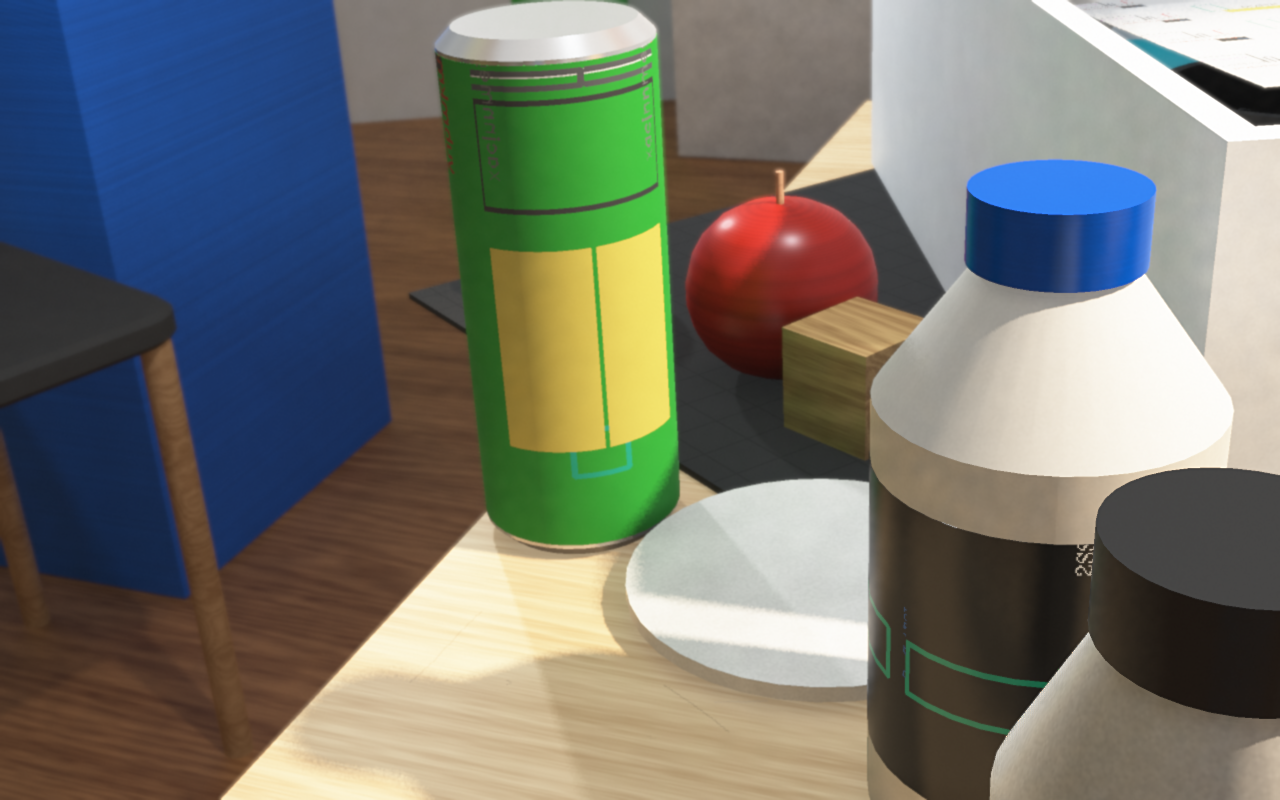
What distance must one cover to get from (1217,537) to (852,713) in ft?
0.58

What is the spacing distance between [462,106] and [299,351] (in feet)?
5.21

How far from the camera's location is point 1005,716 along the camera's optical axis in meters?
0.26

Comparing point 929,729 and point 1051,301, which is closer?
point 1051,301

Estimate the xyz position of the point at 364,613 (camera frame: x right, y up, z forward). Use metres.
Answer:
(-0.306, -0.237, 1.687)

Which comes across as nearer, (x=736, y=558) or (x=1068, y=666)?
(x=1068, y=666)

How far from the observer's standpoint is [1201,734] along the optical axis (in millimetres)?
157

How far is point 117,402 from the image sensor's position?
5.372 ft

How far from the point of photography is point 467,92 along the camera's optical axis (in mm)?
348

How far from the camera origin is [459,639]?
1.196 feet

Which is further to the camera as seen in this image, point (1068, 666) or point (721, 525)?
point (721, 525)

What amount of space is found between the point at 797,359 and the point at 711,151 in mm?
2827

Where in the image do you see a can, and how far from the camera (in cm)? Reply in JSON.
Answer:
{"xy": [564, 268], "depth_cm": 36.0}

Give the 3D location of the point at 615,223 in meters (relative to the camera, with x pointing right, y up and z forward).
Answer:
(-0.006, 0.042, 0.359)

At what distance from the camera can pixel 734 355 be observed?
0.47 m

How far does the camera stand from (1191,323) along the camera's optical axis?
0.30 m

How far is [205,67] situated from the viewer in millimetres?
1663

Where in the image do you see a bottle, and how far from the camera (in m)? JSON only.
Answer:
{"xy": [1015, 462], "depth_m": 0.241}

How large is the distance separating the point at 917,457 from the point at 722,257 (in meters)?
0.21
